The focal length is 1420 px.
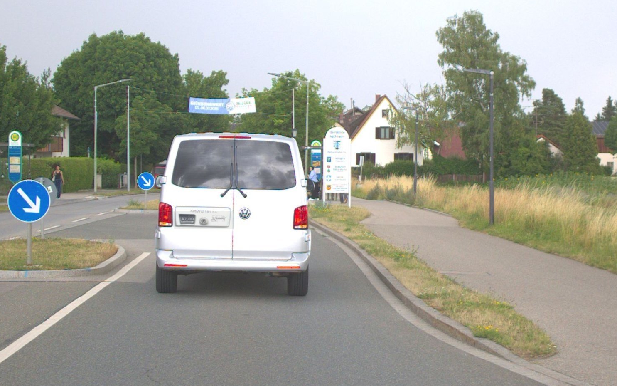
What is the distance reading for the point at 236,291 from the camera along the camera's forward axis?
1775cm

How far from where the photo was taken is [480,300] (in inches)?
627

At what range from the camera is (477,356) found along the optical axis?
12.1 m

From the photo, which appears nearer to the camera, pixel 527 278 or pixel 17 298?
pixel 17 298

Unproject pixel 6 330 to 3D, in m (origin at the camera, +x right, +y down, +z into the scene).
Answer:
(-2.75, 1.24, 12.90)

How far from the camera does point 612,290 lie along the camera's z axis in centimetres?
1900

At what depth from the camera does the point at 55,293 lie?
1687cm

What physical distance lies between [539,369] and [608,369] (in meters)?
0.55

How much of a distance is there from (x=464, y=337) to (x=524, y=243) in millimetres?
17605

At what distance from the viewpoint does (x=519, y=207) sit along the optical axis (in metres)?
37.8

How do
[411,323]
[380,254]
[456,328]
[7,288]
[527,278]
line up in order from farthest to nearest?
[380,254] → [527,278] → [7,288] → [411,323] → [456,328]

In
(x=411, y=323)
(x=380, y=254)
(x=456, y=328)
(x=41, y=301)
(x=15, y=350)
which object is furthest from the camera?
(x=380, y=254)

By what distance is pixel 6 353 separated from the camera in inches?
448

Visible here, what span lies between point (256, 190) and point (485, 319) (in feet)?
11.3

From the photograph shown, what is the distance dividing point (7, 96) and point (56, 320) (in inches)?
2015

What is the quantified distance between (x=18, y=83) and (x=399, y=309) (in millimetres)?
50656

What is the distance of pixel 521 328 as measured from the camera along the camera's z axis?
43.6 ft

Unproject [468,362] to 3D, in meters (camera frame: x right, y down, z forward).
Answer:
(1.32, 1.38, 11.72)

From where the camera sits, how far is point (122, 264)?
20929 mm

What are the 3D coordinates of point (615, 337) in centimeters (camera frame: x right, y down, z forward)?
(287, 134, 1334)

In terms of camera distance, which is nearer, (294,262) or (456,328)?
(456,328)

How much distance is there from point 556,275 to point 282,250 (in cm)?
659

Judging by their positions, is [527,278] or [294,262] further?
[527,278]
